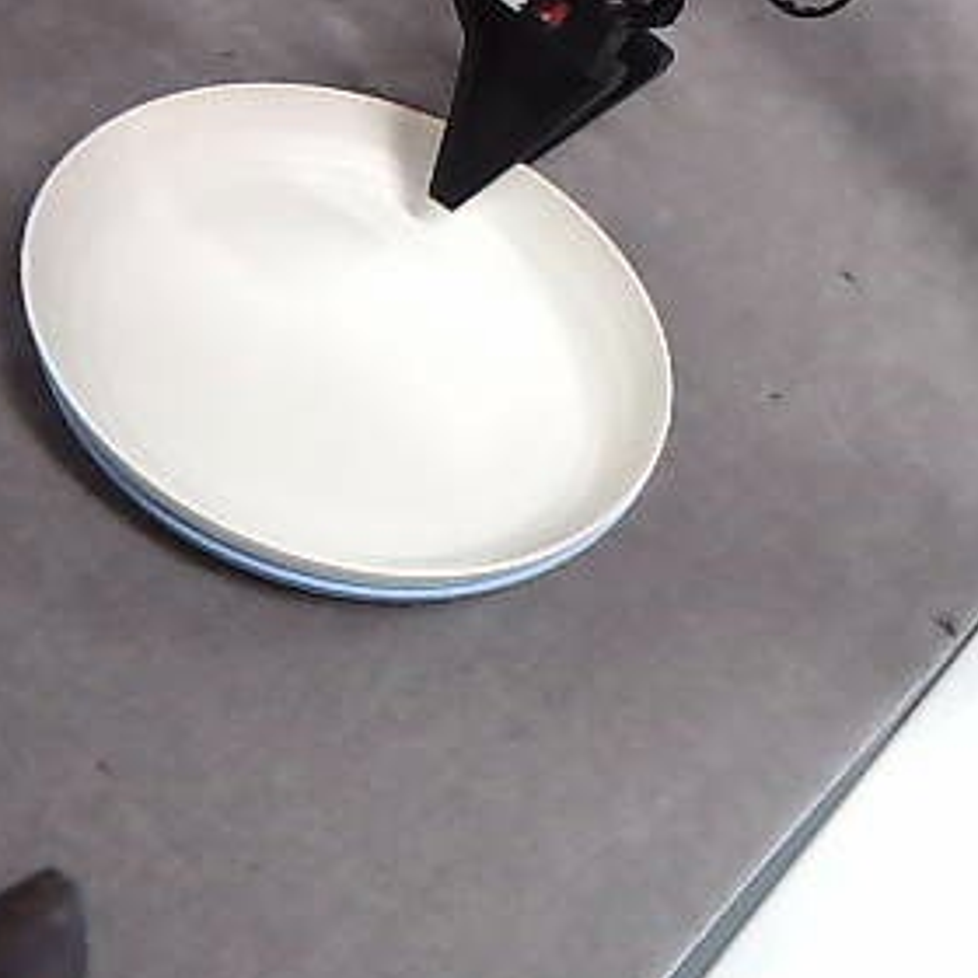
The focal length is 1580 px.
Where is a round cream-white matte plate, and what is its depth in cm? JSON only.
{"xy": [375, 392], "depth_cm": 51.8}
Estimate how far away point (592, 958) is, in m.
0.446
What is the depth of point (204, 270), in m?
0.519
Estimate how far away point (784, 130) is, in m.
0.687
